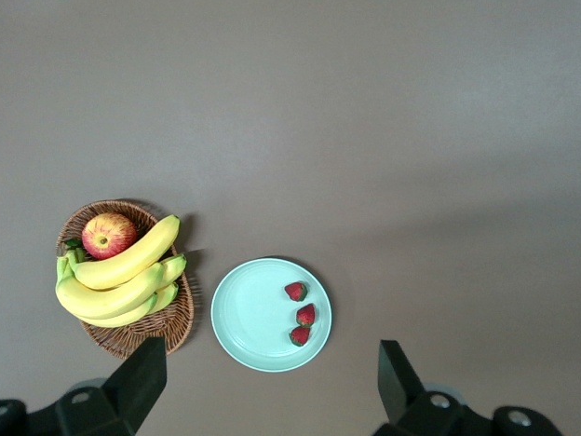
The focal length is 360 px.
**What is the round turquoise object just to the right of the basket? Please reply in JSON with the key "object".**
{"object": "plate"}

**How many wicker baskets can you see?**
There is one wicker basket.

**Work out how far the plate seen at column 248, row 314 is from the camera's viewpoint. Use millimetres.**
Approximately 613 millimeters.

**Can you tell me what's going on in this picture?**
A wicker basket holding bananas and an apple sits on a plain grey surface beside a turquoise plate with strawberries on it, with dark gripper fingers showing at the bottom edge.

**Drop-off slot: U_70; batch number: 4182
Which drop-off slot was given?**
The drop-off slot is U_70.

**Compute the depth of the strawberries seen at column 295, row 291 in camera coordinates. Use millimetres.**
584 millimeters, roughly.

